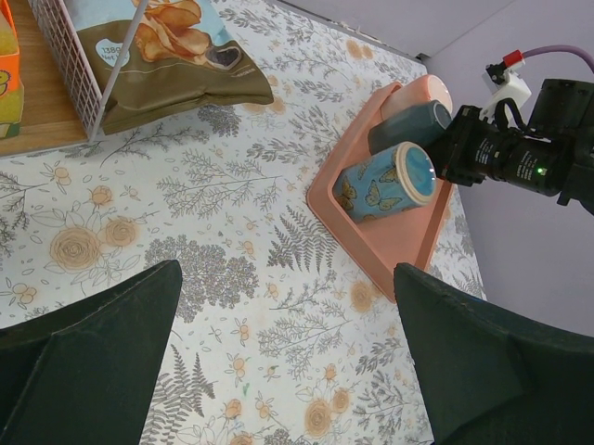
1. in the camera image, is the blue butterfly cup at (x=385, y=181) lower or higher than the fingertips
In the camera image, the blue butterfly cup at (x=385, y=181) appears higher than the fingertips.
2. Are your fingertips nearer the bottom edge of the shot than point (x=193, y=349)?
No.
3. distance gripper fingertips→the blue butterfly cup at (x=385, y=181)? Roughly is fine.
The gap from the gripper tips to the blue butterfly cup at (x=385, y=181) is around 324 millimetres.
